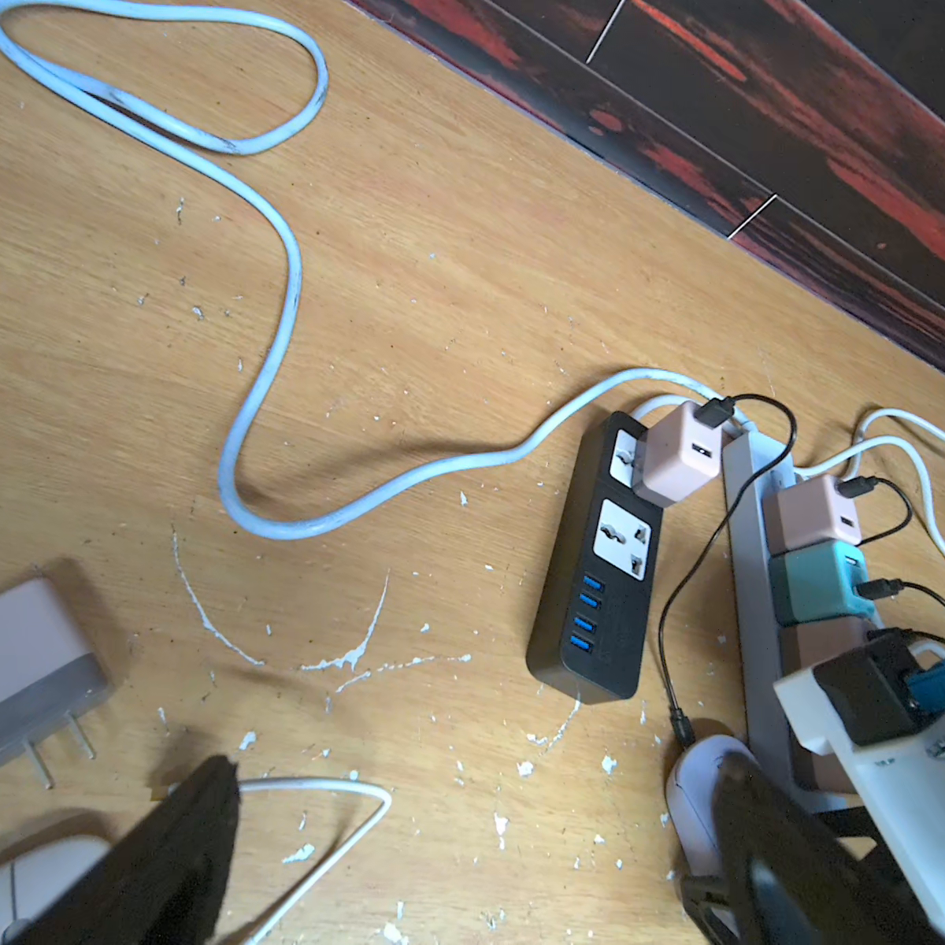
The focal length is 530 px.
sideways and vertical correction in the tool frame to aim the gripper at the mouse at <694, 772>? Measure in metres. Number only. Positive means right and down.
+0.120, +0.164
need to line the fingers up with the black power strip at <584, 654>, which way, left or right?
right
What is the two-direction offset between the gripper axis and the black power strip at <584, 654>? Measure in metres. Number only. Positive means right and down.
+0.058, +0.100
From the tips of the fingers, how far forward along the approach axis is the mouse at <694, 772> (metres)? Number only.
0.119
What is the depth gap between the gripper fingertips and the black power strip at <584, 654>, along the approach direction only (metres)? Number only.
0.131
